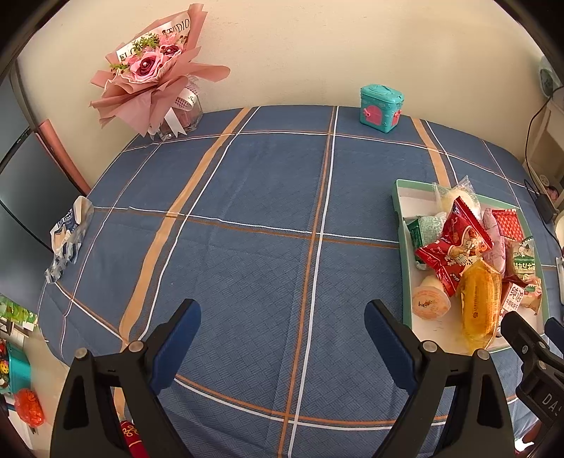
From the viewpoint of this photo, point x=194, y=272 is 0.260 m away.
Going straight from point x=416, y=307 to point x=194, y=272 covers 0.266 m.
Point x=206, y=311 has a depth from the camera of 0.232 m.
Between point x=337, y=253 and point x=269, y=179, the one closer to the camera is point x=337, y=253.
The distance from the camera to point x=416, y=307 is 0.190 m.
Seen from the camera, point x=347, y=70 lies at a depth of 0.393 m.
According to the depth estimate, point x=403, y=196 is 0.278 m from the camera.
